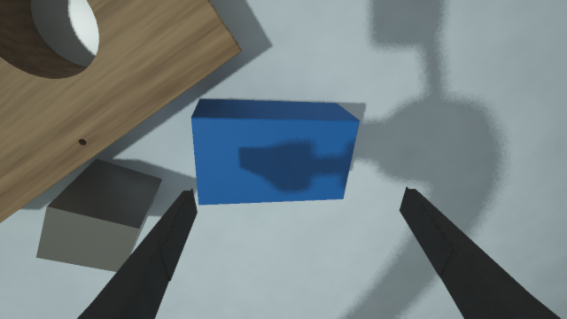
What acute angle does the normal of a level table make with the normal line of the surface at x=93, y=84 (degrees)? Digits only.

0

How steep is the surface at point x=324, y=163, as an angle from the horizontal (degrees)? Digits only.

0

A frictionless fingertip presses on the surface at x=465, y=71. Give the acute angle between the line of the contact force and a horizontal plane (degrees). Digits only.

90

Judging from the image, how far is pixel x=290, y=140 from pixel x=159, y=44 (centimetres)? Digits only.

9

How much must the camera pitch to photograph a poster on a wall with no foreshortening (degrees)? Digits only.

61

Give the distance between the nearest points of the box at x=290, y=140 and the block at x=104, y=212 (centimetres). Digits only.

3

